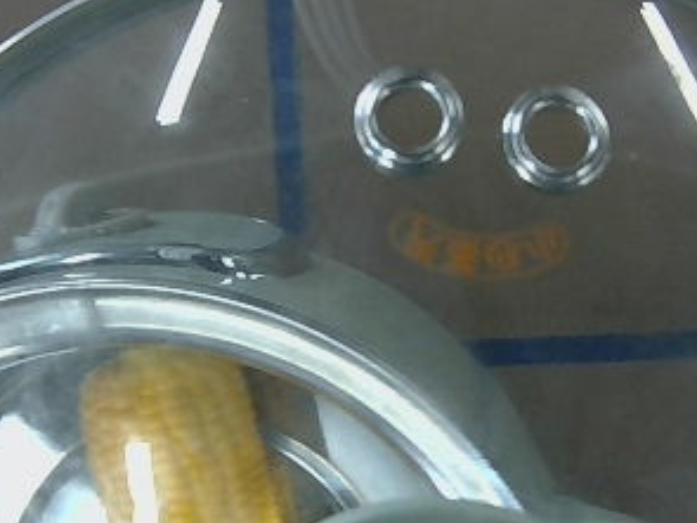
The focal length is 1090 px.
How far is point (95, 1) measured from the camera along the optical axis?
18.4 centimetres

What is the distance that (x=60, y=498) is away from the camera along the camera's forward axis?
9.77 inches

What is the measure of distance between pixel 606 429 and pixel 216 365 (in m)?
0.192

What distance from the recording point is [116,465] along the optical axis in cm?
25.6

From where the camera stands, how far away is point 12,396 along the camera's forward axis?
227 millimetres

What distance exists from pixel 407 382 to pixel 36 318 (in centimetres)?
8.1

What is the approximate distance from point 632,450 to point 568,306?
0.064 m

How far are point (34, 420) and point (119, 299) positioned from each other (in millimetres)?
36

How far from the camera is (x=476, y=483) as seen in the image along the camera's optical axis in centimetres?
24.3

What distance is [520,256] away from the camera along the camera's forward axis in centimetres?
37.1

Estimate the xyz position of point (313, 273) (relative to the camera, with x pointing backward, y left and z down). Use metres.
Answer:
(-0.266, 0.009, 0.003)

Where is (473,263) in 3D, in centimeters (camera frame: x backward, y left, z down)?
(-36.4, -4.2, 0.1)

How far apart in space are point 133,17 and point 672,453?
0.940 feet

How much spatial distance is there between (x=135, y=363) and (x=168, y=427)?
0.77 inches

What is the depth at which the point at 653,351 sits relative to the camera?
0.395 metres

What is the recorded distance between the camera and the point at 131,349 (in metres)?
0.252

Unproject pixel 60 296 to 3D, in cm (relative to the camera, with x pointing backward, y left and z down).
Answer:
(-21.6, 5.7, 0.7)

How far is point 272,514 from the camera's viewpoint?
0.280 meters
